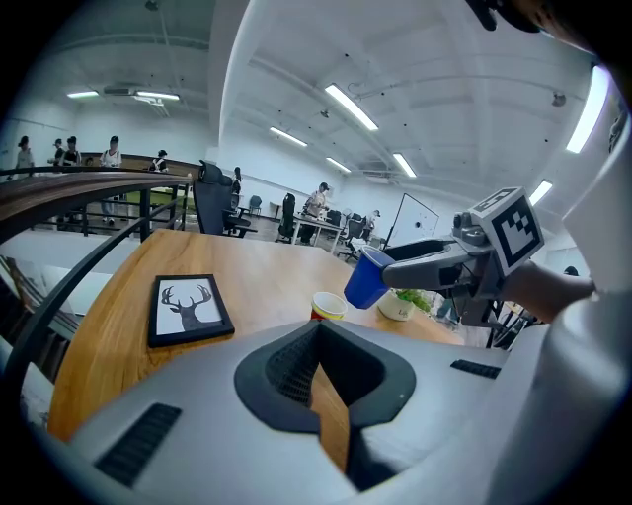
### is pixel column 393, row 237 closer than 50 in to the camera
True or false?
False.

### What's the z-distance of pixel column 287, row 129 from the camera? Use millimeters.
Roughly 4062 mm.

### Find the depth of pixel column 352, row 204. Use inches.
Roughly 238.8 in.

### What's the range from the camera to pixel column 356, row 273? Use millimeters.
Roughly 196 mm.

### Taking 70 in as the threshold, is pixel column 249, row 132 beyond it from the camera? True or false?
True.

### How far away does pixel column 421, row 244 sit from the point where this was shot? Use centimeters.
Roughly 20.2 cm.

